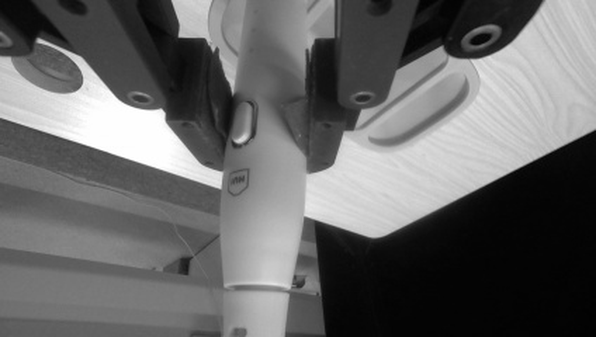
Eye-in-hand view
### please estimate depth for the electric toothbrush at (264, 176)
approx. 0.082m

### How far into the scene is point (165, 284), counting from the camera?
approx. 1.360m

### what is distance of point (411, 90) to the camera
approx. 0.174m

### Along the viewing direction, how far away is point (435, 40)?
approx. 0.063m

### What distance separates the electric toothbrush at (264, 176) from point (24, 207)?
approx. 1.905m

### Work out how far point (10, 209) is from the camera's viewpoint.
approx. 1.460m

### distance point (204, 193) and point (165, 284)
approx. 0.482m

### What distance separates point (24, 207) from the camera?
approx. 1.456m

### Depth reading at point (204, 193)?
approx. 1.629m

